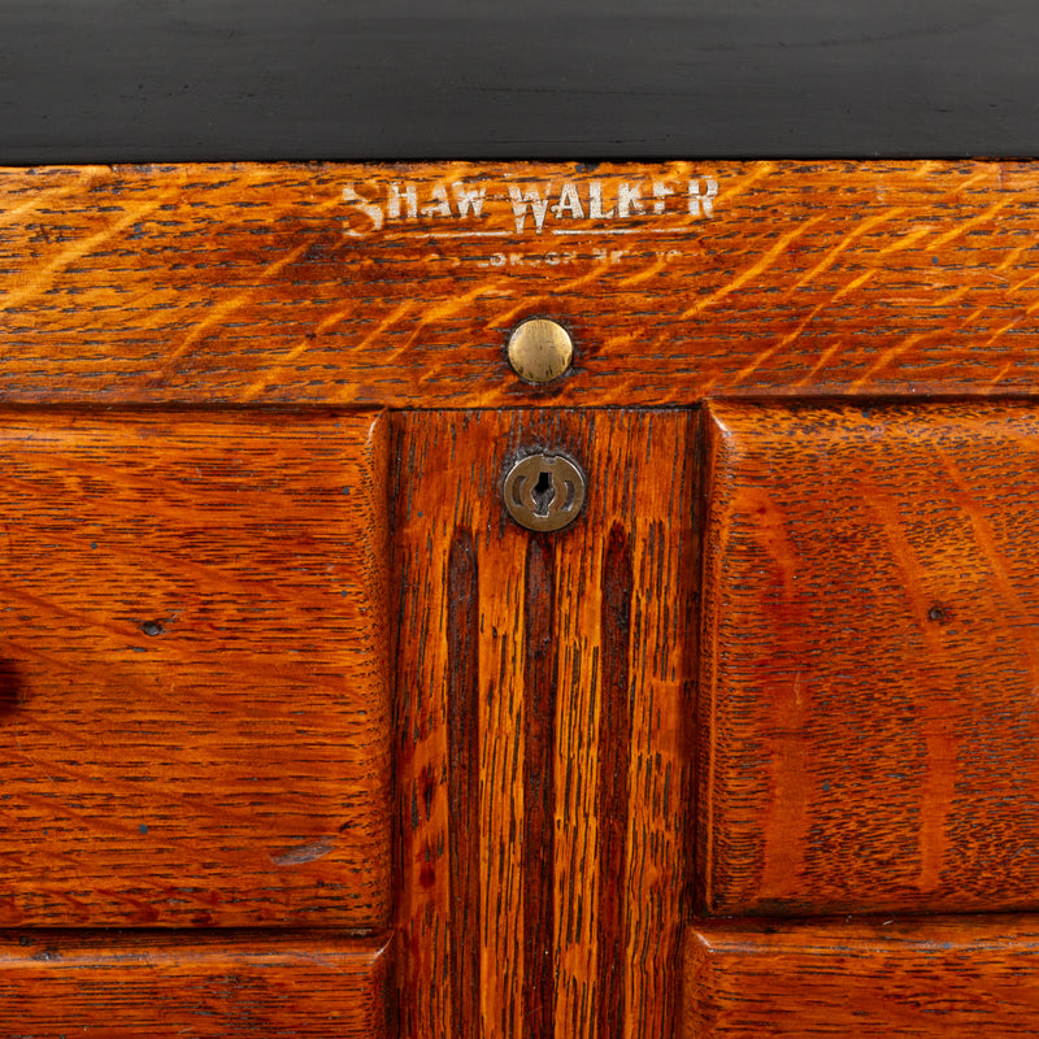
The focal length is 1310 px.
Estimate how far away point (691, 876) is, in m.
0.321
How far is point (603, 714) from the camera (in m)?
0.316
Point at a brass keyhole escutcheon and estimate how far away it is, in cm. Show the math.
Location: (544, 492)
Edge pixels: (505, 499), (585, 485)
Span in the image = √((585 - 505)² + (499 - 485)²) = 81 px
Actual span ≈ 1.9 cm
Distance = focal length × actual span / span in the image = 1310 × 1.9 / 81 = 30.7 cm
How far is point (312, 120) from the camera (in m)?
0.300
